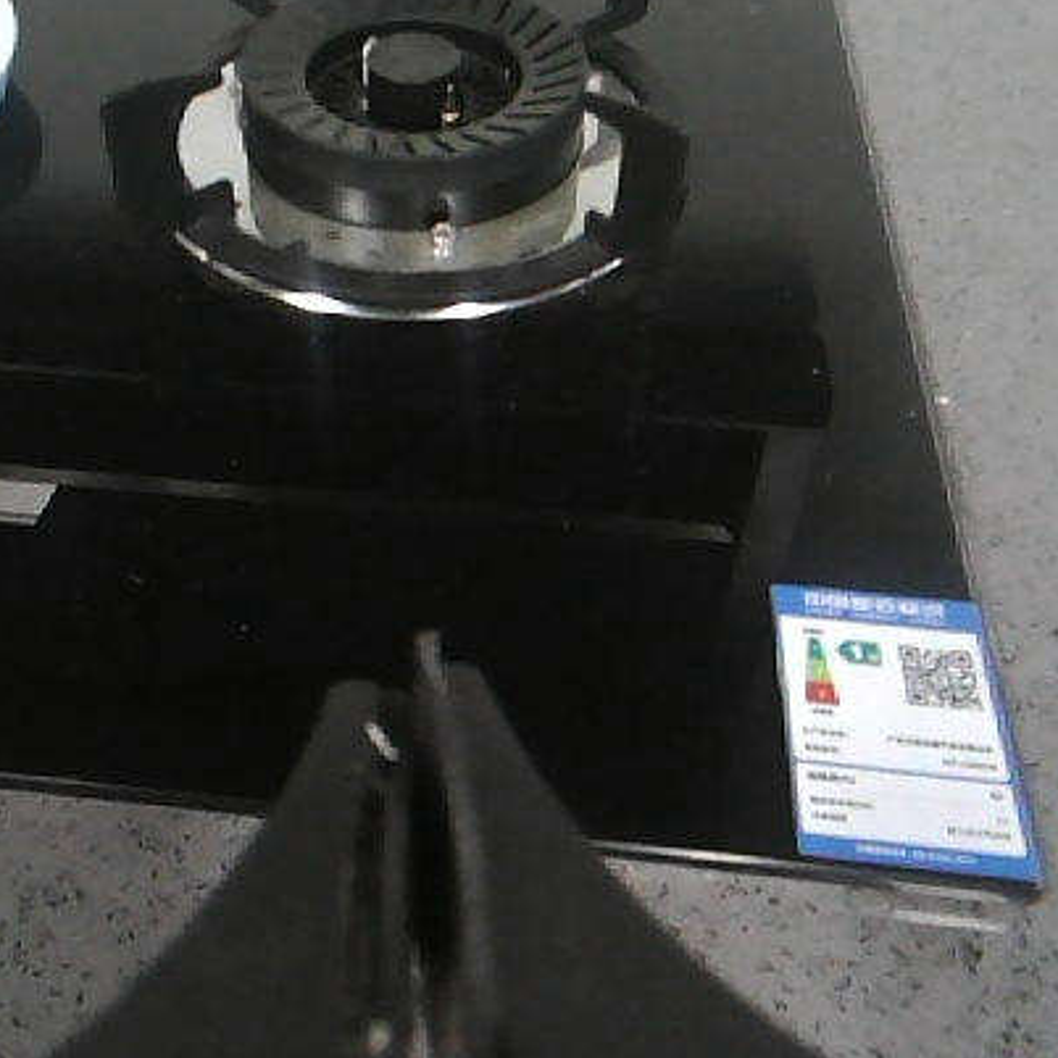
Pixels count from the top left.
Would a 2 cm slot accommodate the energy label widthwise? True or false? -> False.
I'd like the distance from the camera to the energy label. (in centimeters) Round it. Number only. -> 27
